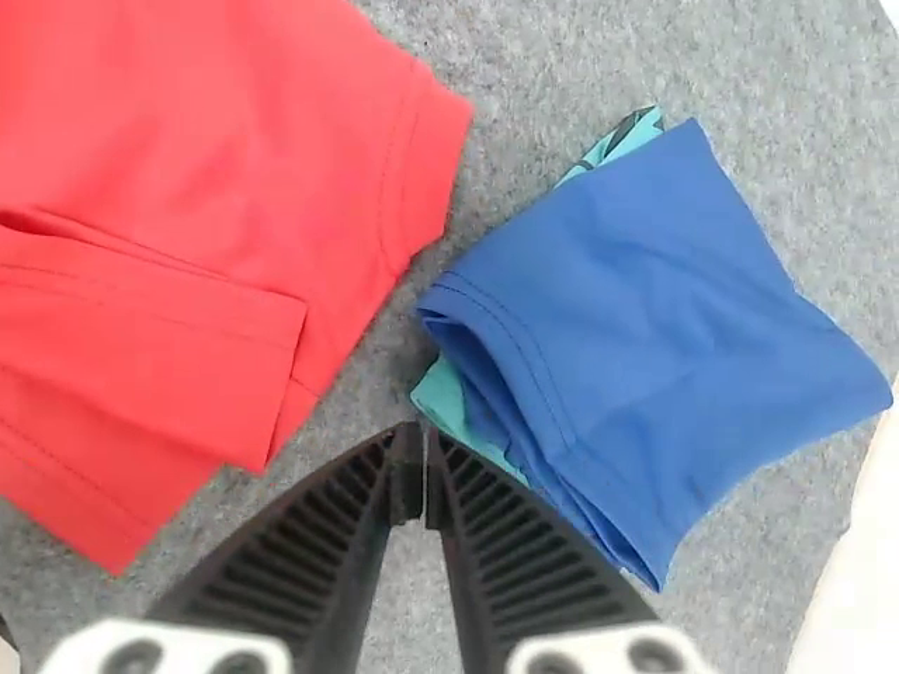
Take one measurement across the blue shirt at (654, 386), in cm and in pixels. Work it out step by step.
True size ≈ 14.5 cm
Opposite edges: (517, 215), (735, 486)
Size in the image = √((735 - 517)² + (486 - 215)²) = 348 px
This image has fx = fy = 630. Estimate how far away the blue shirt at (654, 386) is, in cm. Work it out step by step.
Depth = focal length × true size / size in the image = 630 × 14.5 / 348 = 26.2 cm
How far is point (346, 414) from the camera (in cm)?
25.1
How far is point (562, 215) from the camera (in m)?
0.26
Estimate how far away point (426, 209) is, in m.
0.25
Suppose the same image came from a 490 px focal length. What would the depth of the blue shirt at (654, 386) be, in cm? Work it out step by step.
Depth = focal length × true size / size in the image = 490 × 14.5 / 348 = 20.4 cm
